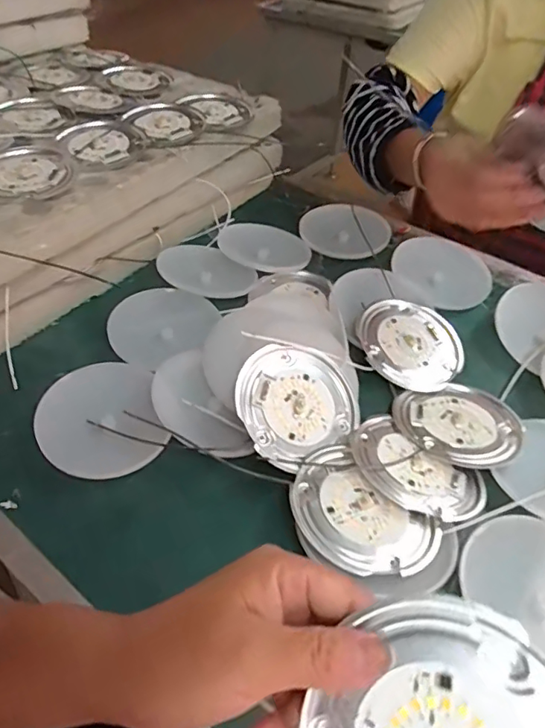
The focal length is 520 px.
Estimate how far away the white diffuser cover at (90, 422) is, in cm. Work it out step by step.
Edges: (34, 434), (170, 434)
Physical size ≈ 11.4 cm
Size in pixels = 170 - 34 = 136 px
Depth = focal length * physical size / size in pixels = 520 * 11.4 / 136 = 43.6 cm
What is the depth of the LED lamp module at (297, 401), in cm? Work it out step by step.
Edges: (258, 349), (327, 446)
Physical size ≈ 9.8 cm
Size in pixels = sqrt((327 - 258)^2 + (446 - 349)^2) = 119 px
Depth = focal length * physical size / size in pixels = 520 * 9.8 / 119 = 42.8 cm
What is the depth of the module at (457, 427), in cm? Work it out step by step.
Edges: (396, 398), (517, 453)
Physical size ≈ 11.6 cm
Size in pixels = sqrt((517 - 396)^2 + (453 - 398)^2) = 133 px
Depth = focal length * physical size / size in pixels = 520 * 11.6 / 133 = 45.4 cm
